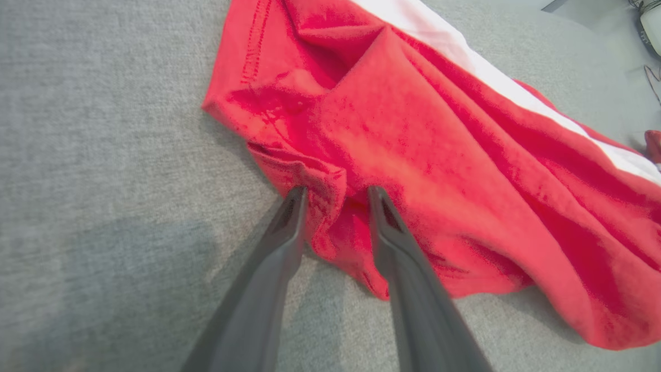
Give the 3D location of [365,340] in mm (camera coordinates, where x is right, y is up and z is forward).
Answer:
(16, -68, 122)

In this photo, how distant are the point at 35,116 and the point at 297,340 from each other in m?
0.123

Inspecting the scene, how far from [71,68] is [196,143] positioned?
5.0cm

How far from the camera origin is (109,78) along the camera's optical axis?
0.099 meters

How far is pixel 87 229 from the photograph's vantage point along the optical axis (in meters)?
0.088

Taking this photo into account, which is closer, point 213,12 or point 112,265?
point 112,265

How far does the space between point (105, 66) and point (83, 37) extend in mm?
14

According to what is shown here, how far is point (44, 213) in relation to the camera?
8.4cm

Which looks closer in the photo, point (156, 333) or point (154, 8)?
point (156, 333)

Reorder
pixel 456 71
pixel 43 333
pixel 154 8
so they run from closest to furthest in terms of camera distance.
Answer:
pixel 43 333 < pixel 154 8 < pixel 456 71

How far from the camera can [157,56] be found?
0.108m

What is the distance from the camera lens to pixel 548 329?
16.4 cm

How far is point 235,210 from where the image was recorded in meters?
0.110

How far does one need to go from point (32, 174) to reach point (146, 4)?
79 mm

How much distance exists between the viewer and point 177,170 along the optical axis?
104 millimetres

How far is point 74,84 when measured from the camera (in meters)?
0.093

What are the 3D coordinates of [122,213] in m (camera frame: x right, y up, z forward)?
(-0.072, -0.009, 0.093)

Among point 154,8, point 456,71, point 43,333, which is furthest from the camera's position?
point 456,71

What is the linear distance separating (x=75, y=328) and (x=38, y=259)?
0.080 ft

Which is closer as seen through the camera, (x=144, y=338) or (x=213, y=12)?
(x=144, y=338)

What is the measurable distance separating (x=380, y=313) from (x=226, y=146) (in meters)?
0.101

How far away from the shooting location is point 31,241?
0.265 ft

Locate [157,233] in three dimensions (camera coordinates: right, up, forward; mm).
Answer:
(-61, -17, 97)
